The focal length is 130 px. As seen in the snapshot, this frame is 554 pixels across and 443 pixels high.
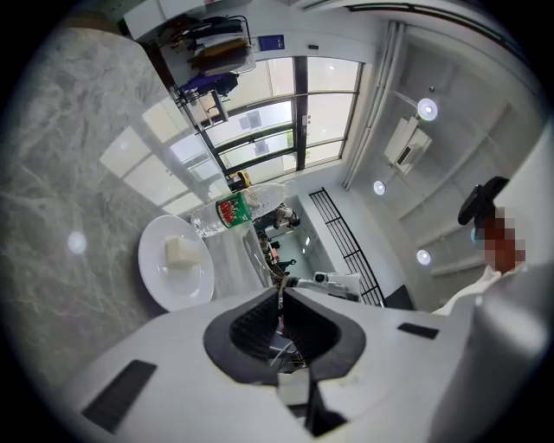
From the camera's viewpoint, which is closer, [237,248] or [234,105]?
[237,248]

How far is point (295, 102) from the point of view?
2634 mm

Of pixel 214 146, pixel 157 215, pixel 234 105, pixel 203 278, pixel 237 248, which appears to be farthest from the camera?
pixel 214 146

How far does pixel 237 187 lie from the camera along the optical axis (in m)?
3.975

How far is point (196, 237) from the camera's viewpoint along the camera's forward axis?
24.3 centimetres

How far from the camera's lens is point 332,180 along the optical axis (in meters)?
5.382

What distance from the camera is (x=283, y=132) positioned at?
3.359 meters

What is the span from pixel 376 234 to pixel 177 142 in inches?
234.98

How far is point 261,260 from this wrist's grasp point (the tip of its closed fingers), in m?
0.770

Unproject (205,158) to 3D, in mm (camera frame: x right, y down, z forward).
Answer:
(-301, -268, 473)

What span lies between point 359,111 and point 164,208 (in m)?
5.358

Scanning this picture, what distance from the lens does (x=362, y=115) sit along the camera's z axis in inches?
120.92

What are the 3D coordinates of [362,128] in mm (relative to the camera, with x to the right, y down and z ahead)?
(2828, -3188, 3397)

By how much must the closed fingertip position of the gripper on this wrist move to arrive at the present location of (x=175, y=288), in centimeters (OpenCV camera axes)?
(-15.9, 4.3, 4.1)

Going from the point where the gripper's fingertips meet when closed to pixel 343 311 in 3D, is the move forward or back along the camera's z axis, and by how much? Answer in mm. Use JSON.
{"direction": "back", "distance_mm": 51}

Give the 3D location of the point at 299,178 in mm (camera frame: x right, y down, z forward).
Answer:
(785, -1665, 4735)

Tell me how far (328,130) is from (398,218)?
4.101 meters

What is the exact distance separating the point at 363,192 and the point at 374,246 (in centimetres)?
239.9

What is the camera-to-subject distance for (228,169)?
380.0cm

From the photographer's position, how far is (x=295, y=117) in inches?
118.12

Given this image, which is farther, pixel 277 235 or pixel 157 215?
pixel 277 235

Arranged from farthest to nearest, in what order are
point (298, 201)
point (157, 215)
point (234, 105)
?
point (298, 201) > point (234, 105) > point (157, 215)

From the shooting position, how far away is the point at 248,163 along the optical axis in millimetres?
3854

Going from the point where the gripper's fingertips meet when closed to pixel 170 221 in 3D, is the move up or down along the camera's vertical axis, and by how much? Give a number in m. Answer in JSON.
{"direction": "up", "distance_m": 0.055}

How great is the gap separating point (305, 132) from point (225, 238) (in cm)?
423.1

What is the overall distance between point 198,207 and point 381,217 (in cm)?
611.2

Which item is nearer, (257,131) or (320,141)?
(257,131)
